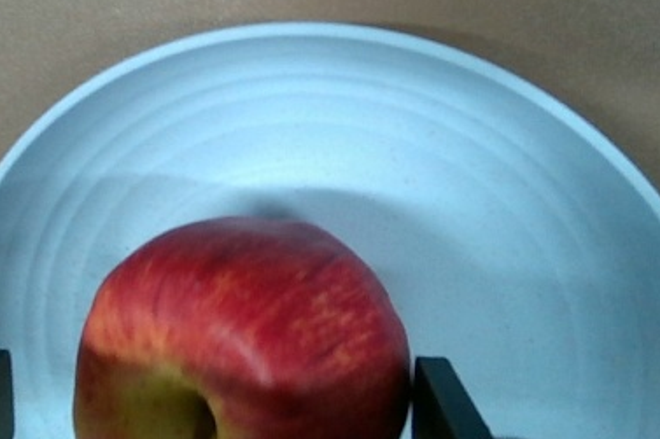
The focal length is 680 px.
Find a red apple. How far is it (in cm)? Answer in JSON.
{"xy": [242, 385], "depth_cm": 13.0}
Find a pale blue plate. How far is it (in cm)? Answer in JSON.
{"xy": [513, 182], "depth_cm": 16.0}
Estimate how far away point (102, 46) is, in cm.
18.9
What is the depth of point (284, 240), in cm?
14.8
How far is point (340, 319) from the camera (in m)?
0.136
